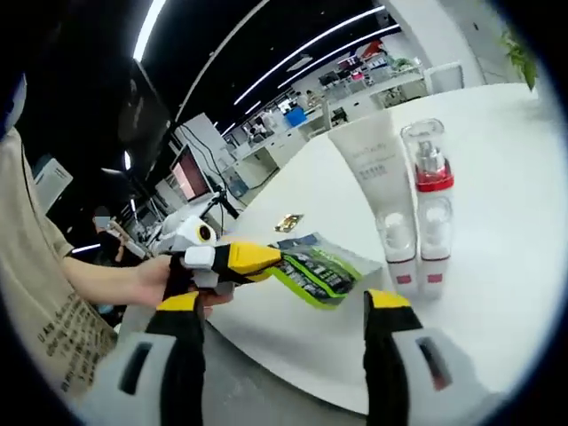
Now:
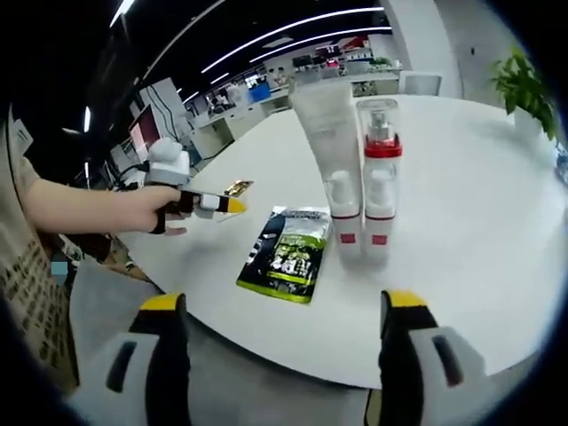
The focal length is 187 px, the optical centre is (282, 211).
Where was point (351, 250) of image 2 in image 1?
[408, 290]
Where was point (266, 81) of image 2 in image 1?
[298, 104]
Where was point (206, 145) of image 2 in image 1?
[252, 175]
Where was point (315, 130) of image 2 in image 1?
[362, 169]
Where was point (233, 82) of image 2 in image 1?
[266, 109]
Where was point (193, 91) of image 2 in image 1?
[230, 123]
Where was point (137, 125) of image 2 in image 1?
[178, 164]
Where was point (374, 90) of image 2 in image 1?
[403, 95]
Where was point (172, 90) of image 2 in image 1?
[208, 125]
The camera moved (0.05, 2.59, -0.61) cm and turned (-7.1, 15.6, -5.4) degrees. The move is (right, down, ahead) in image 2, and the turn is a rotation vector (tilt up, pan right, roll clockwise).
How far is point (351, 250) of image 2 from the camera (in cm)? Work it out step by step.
Match in image 1: (408, 290)
Lens distortion: too large to triangulate
Depth by eye ≈ 18.9 cm
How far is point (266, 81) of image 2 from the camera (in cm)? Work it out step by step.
Match in image 1: (298, 104)
Lens distortion: too large to triangulate
Depth by eye ≈ 439.0 cm
